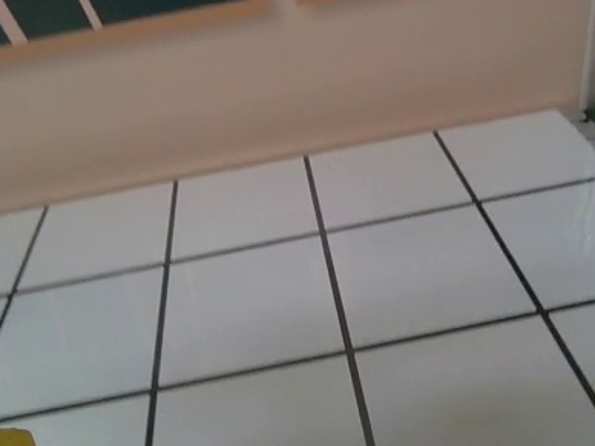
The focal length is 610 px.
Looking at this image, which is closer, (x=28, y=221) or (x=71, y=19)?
(x=71, y=19)

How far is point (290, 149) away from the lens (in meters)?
0.494

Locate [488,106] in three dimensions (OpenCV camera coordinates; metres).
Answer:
(0.156, -0.095, 0.489)

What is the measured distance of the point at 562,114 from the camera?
0.479 metres

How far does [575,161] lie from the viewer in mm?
398

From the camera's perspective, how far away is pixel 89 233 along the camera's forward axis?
42.6 centimetres

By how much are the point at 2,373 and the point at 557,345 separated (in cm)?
29.0

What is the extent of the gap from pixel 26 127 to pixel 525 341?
38.4 cm

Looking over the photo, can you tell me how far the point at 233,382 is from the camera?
29.9 centimetres

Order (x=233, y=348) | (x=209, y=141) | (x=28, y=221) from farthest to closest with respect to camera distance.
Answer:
1. (x=209, y=141)
2. (x=28, y=221)
3. (x=233, y=348)

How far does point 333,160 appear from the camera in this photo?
17.66 inches

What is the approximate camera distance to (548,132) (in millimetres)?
432

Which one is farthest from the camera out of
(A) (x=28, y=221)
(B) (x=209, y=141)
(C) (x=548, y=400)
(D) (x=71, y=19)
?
(B) (x=209, y=141)

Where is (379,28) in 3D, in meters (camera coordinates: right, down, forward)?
(0.061, -0.143, 0.446)

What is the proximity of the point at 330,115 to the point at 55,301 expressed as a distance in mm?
244

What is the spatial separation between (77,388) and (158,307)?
0.207 ft

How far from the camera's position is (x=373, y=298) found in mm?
329

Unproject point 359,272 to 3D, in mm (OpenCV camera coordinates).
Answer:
(36, 28, 347)

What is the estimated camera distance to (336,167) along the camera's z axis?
440 millimetres

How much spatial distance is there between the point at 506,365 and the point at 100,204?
310 millimetres

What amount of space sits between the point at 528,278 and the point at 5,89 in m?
0.381

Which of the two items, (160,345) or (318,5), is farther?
(318,5)

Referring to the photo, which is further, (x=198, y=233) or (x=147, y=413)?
(x=198, y=233)
